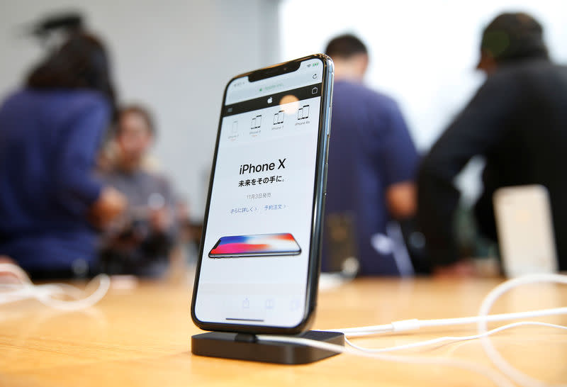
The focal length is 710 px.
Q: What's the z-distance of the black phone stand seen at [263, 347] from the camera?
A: 34.8 cm
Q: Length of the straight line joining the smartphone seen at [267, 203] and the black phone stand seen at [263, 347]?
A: 7.6 cm
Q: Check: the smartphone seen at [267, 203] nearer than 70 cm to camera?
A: yes
